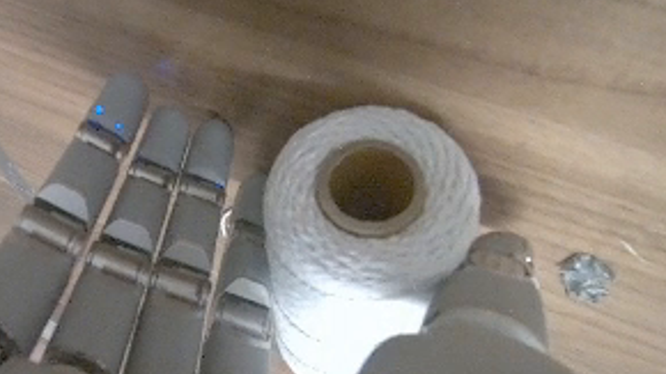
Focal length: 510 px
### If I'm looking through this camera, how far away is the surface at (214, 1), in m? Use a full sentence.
The range from the camera to the surface at (214, 1) is 0.132 meters.

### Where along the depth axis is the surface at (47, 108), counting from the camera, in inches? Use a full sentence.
From the lens, the surface at (47, 108) is about 7.9 inches away.

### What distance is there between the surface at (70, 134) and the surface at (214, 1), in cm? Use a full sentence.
From the surface at (70, 134) to the surface at (214, 1) it is 11.8 centimeters.

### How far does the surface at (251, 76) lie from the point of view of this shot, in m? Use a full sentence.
Along the camera's viewing axis, the surface at (251, 76) is 0.149 meters out.

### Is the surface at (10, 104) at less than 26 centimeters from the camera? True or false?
True.

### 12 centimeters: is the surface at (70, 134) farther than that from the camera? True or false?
True.

